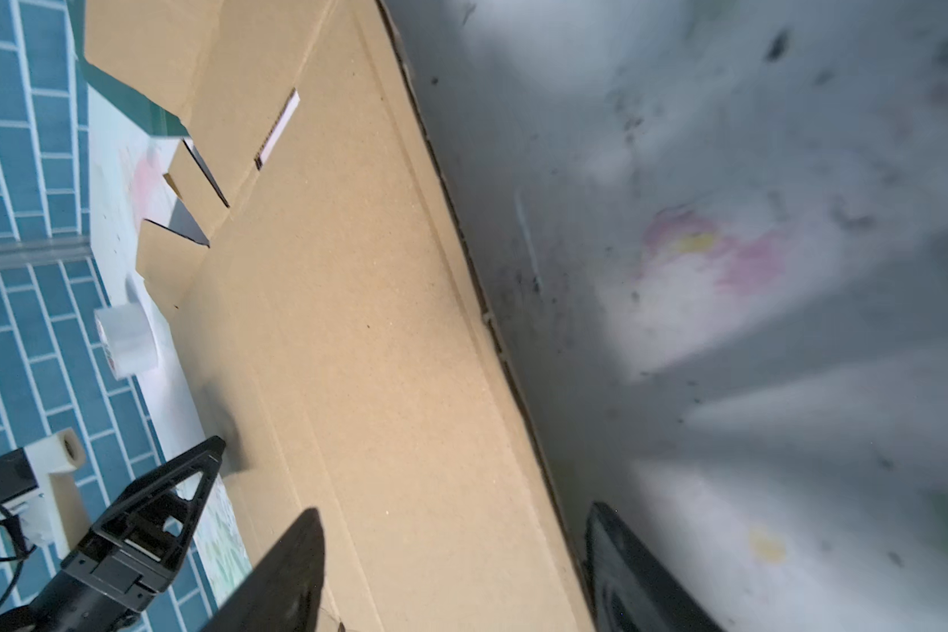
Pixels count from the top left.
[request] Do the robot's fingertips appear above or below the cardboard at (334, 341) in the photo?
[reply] below
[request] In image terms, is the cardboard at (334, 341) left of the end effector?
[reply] yes
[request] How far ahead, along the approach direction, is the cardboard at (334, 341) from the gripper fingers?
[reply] 10.1 centimeters
